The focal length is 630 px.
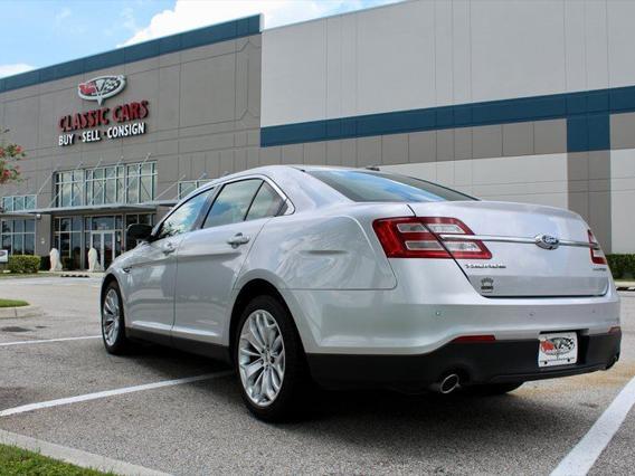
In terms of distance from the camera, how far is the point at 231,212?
4853 millimetres

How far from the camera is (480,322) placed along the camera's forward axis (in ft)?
10.7

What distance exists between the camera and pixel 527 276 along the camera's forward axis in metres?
3.52

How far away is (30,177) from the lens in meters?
43.0

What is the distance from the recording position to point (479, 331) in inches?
128

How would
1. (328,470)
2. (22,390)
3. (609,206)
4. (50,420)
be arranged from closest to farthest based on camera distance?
(328,470), (50,420), (22,390), (609,206)

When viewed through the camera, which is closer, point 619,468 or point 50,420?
point 619,468

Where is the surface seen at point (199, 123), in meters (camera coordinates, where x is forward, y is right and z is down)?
(36.07, -6.81, -6.61)

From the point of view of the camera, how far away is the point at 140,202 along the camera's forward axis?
124 ft

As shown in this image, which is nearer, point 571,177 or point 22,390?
point 22,390

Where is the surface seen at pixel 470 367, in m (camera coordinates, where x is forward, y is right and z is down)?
(3.23, 0.78, 0.66)

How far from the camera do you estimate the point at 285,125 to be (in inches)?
1321

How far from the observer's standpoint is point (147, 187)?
125 feet

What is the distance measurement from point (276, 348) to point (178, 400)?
1163mm

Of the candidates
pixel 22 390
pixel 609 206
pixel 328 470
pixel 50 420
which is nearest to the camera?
pixel 328 470

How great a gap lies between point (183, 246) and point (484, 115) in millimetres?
25927

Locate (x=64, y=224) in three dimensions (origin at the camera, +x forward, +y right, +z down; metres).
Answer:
(41.03, -16.70, -0.92)

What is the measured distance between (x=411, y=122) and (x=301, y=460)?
28337 millimetres

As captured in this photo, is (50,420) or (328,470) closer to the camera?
(328,470)

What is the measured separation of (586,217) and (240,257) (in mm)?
25565

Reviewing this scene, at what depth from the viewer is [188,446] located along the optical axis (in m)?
3.54

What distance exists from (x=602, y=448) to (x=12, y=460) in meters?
3.15

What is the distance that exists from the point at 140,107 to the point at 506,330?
1499 inches
